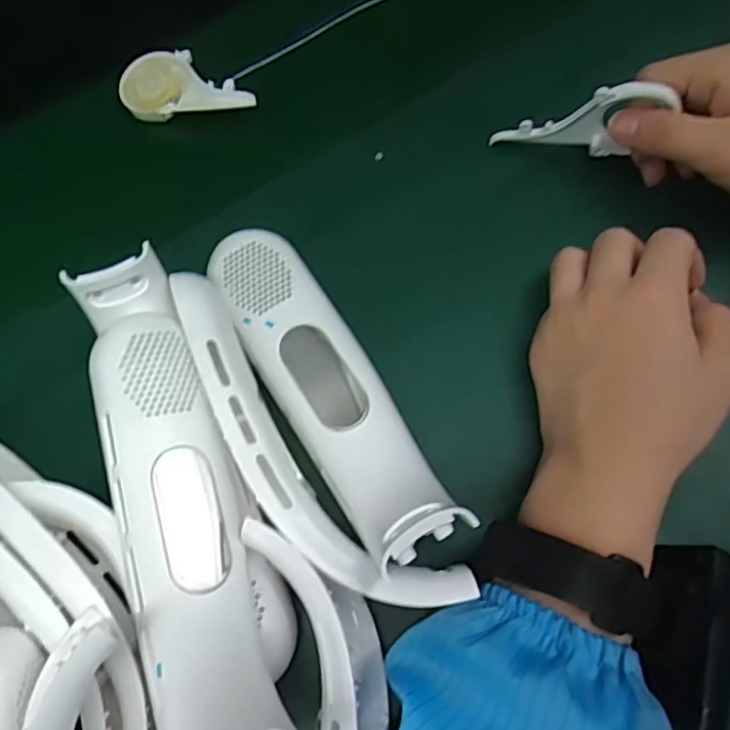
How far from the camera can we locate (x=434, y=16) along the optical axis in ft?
1.358

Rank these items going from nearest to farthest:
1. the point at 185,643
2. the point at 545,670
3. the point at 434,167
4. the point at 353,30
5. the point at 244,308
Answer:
the point at 545,670, the point at 185,643, the point at 244,308, the point at 434,167, the point at 353,30

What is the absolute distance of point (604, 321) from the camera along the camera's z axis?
0.876ft

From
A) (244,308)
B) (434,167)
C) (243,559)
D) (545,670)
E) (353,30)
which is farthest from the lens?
(353,30)

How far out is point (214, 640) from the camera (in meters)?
0.241

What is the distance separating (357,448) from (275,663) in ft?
0.319

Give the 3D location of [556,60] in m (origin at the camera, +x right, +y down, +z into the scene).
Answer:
(0.118, -0.187, 0.384)

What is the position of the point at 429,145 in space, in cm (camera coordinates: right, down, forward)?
(3.7, -12.6, 36.0)

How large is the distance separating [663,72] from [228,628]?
32.0 centimetres

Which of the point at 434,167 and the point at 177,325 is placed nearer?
the point at 177,325

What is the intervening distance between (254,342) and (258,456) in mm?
71

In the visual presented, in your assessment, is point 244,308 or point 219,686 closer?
point 219,686

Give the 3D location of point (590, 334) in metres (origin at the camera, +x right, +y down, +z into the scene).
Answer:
(0.098, -0.013, 0.270)

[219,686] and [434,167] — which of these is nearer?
[219,686]

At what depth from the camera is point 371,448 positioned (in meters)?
0.288

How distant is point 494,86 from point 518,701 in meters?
0.334

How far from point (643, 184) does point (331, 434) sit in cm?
21.8

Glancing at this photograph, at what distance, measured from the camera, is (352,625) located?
273 millimetres

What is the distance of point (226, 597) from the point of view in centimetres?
25.0

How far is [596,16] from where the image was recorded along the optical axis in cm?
39.1

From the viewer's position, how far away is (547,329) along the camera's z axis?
29.2 centimetres

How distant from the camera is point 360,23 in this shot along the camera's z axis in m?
0.417

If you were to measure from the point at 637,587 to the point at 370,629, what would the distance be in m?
0.113
